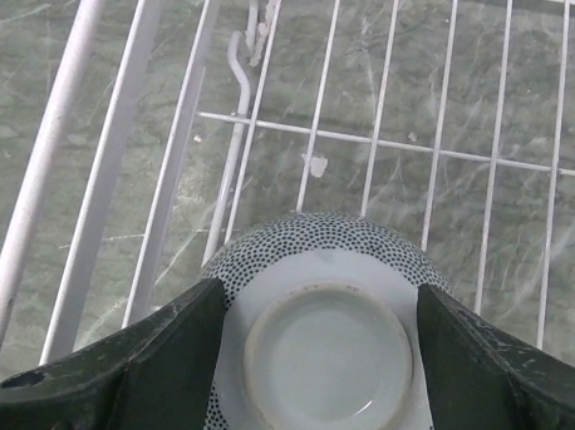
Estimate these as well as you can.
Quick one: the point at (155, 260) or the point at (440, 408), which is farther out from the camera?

The point at (155, 260).

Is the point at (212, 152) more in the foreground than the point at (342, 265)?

No.

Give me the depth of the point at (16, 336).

~243 mm.

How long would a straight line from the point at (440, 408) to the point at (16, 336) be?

~210 mm.

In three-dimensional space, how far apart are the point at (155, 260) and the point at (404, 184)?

~129 mm.

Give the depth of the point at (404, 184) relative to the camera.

~251 mm.

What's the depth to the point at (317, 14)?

~276 mm.

